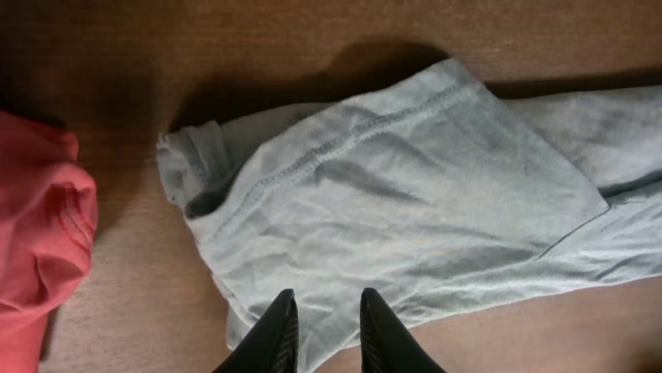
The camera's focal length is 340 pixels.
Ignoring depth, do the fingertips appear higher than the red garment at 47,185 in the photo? no
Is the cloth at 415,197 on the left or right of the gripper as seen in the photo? right
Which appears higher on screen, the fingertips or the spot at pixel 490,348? the fingertips
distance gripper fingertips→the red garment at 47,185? ~9.4 centimetres
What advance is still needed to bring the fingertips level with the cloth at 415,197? ~10.2 centimetres
